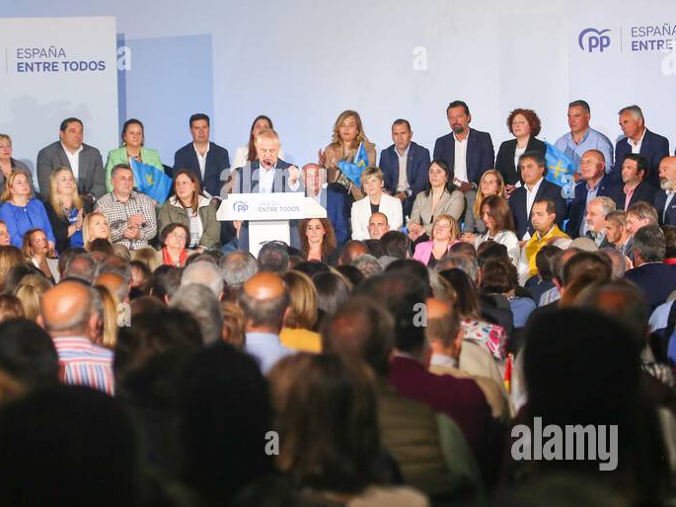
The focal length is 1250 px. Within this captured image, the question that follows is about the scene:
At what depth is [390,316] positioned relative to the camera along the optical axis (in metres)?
3.21

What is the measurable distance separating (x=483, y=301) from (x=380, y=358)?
1.96m

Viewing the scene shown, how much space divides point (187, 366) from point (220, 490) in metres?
0.32

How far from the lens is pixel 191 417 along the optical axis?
8.58 feet

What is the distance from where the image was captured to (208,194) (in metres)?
9.37

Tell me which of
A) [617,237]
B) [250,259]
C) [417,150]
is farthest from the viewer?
[417,150]

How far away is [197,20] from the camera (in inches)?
441

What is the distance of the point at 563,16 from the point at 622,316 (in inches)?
304

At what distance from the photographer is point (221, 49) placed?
11.2 metres

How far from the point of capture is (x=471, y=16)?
1118 centimetres

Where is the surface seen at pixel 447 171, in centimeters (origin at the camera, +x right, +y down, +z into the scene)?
(77, -58, 886)

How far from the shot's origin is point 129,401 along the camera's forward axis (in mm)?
3283

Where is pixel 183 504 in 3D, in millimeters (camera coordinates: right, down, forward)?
(-308, 498, 2484)

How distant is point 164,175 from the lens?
9274mm

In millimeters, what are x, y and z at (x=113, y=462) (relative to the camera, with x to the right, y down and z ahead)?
(-400, 373, 2231)

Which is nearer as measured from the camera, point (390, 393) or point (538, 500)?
point (538, 500)

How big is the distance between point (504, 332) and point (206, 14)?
7.38m

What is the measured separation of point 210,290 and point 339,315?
0.89m

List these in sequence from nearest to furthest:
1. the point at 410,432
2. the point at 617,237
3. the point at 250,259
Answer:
the point at 410,432 < the point at 250,259 < the point at 617,237

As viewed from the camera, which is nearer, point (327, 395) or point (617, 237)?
point (327, 395)

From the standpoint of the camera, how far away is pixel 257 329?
3825 millimetres

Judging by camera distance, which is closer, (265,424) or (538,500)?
(538,500)

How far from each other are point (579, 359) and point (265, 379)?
64cm
